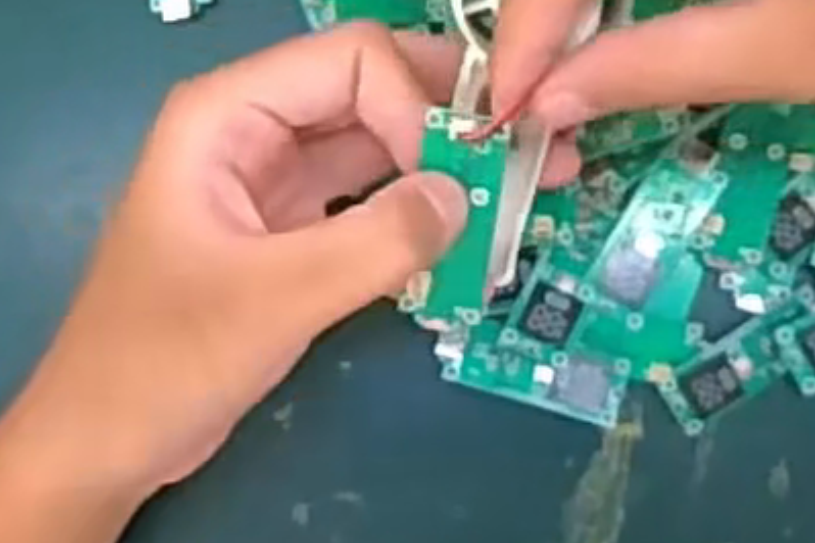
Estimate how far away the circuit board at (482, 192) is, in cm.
31.1
